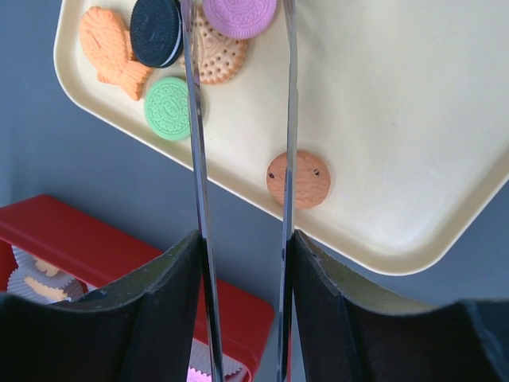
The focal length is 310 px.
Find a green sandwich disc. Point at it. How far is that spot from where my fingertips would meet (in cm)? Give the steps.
Where the fingertips would meet: pixel (246, 236), depth ≈ 14.9 cm
Green sandwich disc: pixel (163, 107), depth ≈ 22.2 cm
Ahead = object depth - fingertip depth = 22.2 - 14.9 = 7.3 cm
Right of the fingertips ≈ -6.1 cm
Down from the fingertips ≈ -8.1 cm
Straight-line distance = sqrt(ahead^2 + right^2 + down^2) = sqrt(7.3^2 + (-6.1)^2 + (-8.1)^2) = 12.5 cm
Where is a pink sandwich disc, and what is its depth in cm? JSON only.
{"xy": [238, 14], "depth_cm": 18.4}
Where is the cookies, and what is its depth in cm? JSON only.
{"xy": [297, 180], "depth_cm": 21.2}
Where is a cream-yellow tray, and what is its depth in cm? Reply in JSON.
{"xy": [413, 119], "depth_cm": 18.9}
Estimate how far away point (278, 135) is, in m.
0.213
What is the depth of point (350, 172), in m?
0.208
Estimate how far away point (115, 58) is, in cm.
21.5
